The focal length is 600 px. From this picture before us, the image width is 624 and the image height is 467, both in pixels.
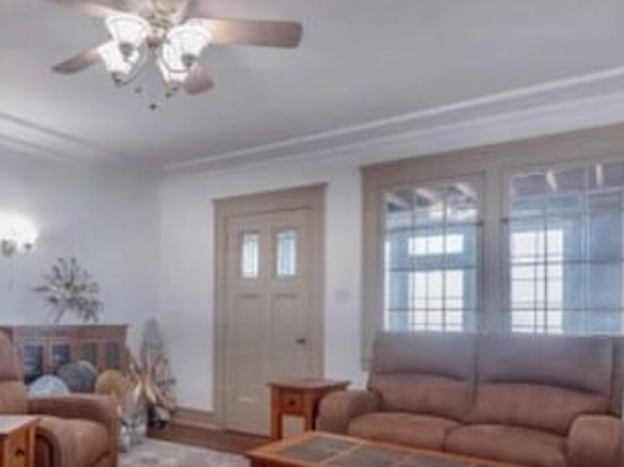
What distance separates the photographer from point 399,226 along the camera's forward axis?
5.11 m

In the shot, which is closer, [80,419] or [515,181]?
[80,419]

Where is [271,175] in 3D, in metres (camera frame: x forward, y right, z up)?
(5.74, -0.42, 0.51)

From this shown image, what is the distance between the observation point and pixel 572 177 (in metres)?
4.58

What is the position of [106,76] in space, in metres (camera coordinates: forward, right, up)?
(3.77, -1.31, 0.98)

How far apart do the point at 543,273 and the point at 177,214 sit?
3455mm

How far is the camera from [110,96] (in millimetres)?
4097

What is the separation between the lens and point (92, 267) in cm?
541

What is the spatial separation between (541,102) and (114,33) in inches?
121

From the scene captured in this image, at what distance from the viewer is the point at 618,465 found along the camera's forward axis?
9.64 feet

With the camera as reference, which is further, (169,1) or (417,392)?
(417,392)

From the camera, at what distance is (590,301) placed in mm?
4387

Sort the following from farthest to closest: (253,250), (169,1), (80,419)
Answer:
(253,250)
(80,419)
(169,1)

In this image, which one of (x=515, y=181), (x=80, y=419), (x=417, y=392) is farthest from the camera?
(x=515, y=181)

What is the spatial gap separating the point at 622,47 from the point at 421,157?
5.05 feet

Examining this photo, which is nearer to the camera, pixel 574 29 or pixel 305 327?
pixel 574 29

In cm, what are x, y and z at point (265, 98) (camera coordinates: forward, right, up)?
(427, -36, 89)

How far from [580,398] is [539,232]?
55.3 inches

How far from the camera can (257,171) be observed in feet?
19.1

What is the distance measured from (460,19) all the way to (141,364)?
4.14m

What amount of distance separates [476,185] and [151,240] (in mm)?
3189

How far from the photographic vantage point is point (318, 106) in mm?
4479

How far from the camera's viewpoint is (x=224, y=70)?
3.76 m
